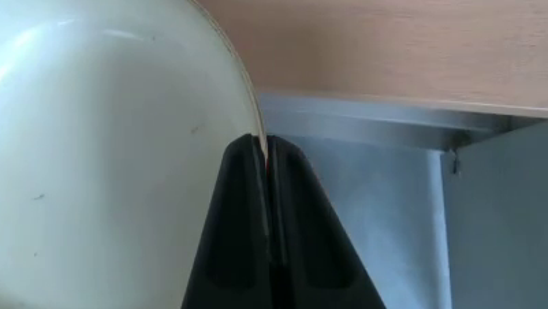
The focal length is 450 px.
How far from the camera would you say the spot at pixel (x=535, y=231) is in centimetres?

Around 40.3 centimetres.

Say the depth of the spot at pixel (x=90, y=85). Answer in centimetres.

Around 17.1 centimetres.

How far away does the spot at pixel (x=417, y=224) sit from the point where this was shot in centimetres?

Around 93.6 centimetres.

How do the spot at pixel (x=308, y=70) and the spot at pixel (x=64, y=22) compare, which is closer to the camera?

The spot at pixel (x=64, y=22).

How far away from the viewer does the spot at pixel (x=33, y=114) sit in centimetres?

Around 17.4 centimetres.

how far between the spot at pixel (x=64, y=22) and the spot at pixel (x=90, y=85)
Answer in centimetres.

Around 2.7 centimetres.

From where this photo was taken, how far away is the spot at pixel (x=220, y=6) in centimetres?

Around 20.9 centimetres.

